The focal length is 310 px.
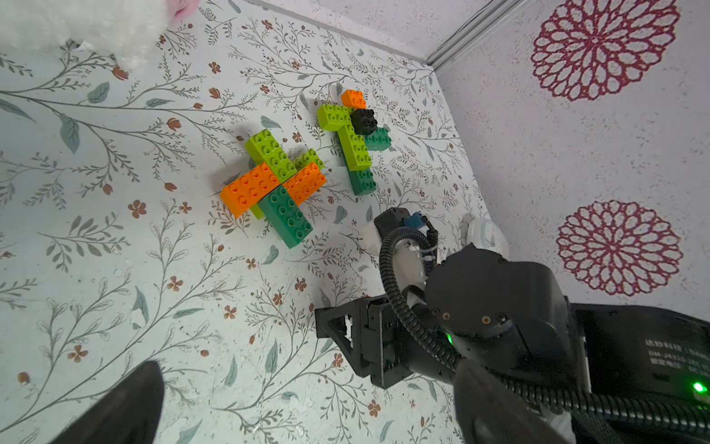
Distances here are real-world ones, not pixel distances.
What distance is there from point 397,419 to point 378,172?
34.1cm

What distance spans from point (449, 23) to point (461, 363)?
33.23 inches

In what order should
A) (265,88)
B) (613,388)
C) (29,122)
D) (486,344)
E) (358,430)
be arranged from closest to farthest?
1. (486,344)
2. (613,388)
3. (29,122)
4. (358,430)
5. (265,88)

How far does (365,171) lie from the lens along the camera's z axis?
0.488 meters

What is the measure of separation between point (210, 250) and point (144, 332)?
93 millimetres

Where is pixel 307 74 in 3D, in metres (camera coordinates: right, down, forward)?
(-0.082, -0.233, 0.495)

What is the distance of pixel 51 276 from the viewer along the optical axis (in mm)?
223

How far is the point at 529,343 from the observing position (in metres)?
0.186

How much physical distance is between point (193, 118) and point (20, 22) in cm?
17.1

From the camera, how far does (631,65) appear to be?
0.621 m

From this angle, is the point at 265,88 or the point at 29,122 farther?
the point at 265,88

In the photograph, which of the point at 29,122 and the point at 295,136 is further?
the point at 295,136

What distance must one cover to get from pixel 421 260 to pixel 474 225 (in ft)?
1.264

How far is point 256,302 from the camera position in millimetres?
334

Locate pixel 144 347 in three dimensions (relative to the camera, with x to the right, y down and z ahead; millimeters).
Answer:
(-187, 104, 254)

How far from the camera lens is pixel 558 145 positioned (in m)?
0.716

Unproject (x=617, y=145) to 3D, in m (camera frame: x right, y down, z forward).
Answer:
(0.492, -0.138, 0.650)

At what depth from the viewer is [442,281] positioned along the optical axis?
231 millimetres

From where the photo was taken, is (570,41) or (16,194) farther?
(570,41)

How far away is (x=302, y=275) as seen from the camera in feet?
1.251

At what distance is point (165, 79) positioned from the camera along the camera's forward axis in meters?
0.331

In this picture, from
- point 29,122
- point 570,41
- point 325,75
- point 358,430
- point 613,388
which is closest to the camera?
point 613,388

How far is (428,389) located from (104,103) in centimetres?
53.0
